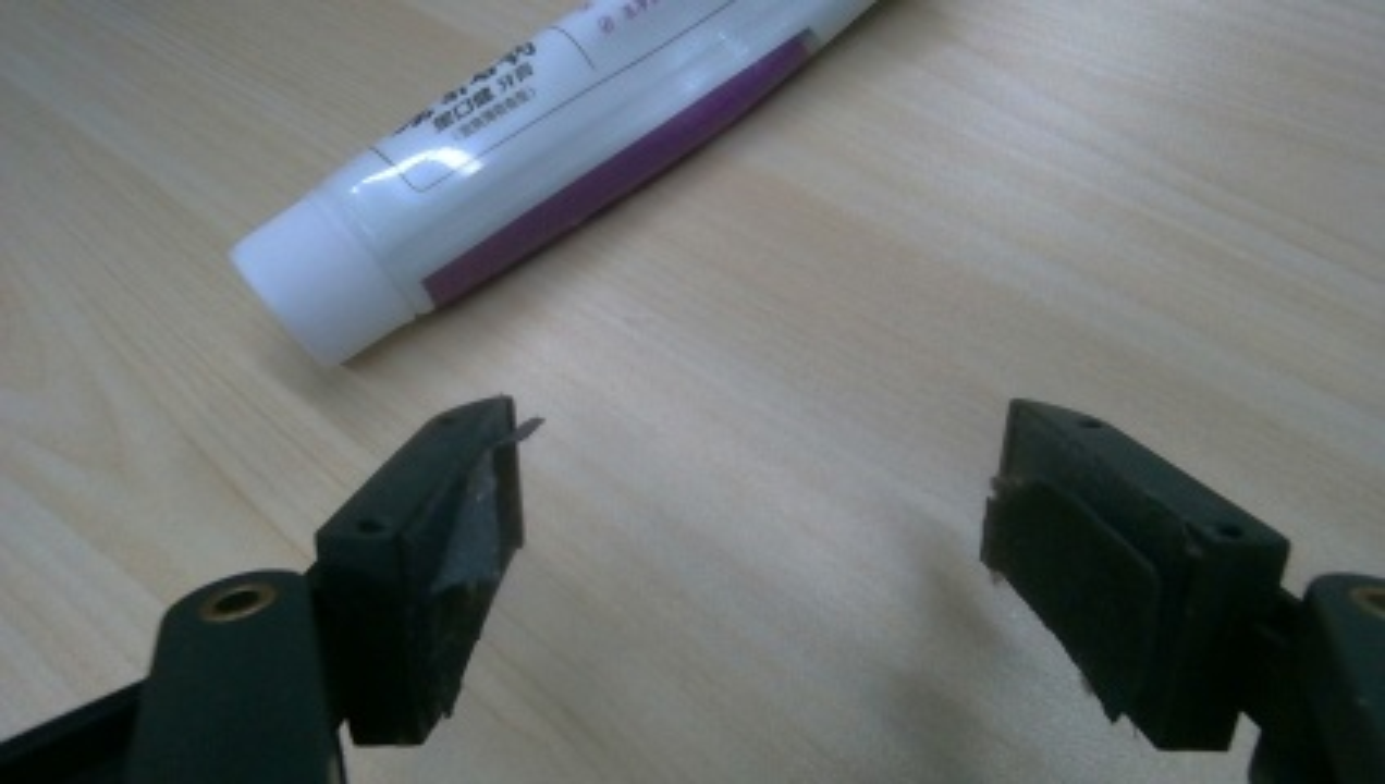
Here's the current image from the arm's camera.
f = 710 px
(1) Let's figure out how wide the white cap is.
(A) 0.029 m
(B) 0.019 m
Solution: B
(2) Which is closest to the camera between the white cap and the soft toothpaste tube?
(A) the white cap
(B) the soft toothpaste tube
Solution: A
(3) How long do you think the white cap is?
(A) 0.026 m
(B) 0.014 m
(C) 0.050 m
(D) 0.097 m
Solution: A
